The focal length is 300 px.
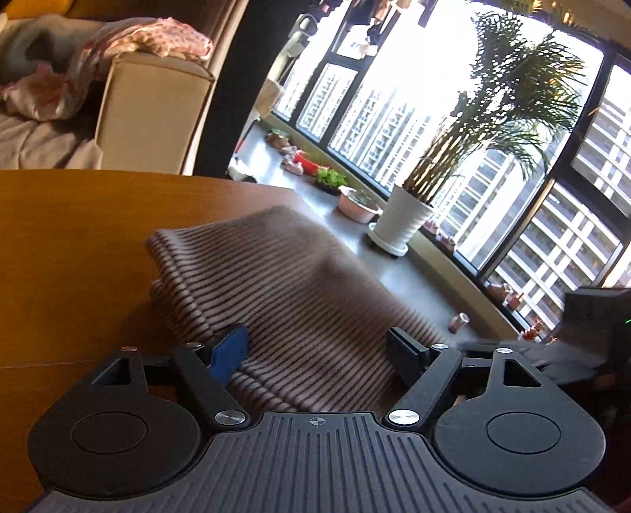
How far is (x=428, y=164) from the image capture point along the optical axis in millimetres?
1743

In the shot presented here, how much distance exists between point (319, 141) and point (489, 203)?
73.82 inches

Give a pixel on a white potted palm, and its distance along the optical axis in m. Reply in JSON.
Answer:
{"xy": [402, 221], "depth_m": 1.833}

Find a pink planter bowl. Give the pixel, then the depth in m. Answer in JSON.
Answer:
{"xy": [356, 208], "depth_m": 2.157}

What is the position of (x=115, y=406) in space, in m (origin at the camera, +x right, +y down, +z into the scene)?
(-0.052, 0.038, 0.056)

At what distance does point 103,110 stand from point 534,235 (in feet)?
7.374

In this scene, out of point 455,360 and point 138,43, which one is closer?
point 455,360

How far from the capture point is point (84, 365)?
13.2 centimetres

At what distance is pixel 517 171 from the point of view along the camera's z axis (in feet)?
5.237

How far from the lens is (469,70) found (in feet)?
5.203

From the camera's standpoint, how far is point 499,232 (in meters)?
1.759

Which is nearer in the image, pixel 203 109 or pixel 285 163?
pixel 203 109

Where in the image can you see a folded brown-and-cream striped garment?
(284, 277)

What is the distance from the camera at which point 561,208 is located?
1415 mm

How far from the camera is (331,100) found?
285.8 cm

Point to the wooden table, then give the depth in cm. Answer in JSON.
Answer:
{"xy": [71, 237], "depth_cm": 19.6}

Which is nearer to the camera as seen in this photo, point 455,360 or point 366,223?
point 455,360

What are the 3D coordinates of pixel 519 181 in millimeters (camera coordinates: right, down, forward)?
(1378, -534, 1598)

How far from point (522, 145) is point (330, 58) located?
7.775 feet

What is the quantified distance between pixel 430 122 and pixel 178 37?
7.094 feet

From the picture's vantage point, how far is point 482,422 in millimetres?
54
